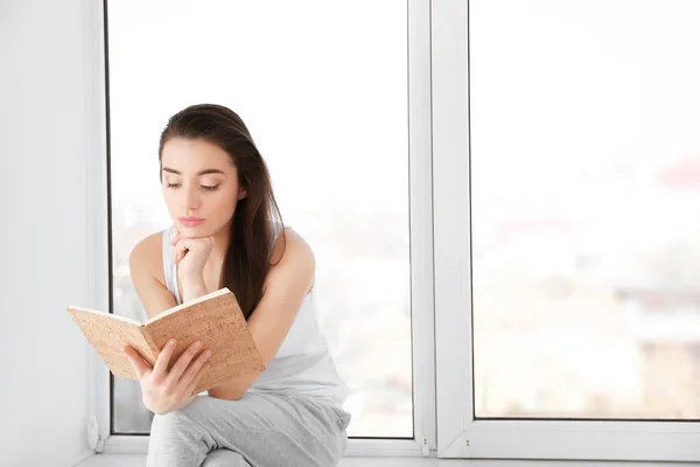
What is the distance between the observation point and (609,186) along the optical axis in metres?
2.07

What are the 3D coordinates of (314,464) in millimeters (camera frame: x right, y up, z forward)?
(-69, -450, 1492)

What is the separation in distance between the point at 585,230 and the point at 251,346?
1131mm

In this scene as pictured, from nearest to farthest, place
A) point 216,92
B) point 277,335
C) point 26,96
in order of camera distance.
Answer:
point 277,335 → point 26,96 → point 216,92

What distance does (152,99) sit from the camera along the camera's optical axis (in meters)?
2.21

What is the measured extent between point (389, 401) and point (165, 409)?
0.95 metres

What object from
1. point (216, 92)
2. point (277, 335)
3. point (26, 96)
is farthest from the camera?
point (216, 92)

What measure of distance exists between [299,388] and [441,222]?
2.32 ft

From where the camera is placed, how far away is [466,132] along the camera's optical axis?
208 centimetres

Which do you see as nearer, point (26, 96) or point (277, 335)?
point (277, 335)

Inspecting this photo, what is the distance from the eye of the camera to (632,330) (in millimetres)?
2072

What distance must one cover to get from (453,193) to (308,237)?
16.7 inches

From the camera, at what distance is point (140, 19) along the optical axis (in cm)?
221

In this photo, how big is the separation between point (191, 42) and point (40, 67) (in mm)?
435

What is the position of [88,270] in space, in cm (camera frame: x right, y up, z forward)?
(-75, -10, 218)

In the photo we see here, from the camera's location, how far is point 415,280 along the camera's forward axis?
83.4 inches

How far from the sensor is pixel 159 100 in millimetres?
2207

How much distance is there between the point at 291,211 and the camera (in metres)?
2.16

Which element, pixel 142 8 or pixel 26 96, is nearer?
pixel 26 96

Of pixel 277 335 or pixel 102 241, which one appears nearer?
pixel 277 335

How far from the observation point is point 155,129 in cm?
222

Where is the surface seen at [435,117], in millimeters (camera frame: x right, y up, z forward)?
(233, 315, 2076)

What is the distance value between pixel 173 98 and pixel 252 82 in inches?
9.5
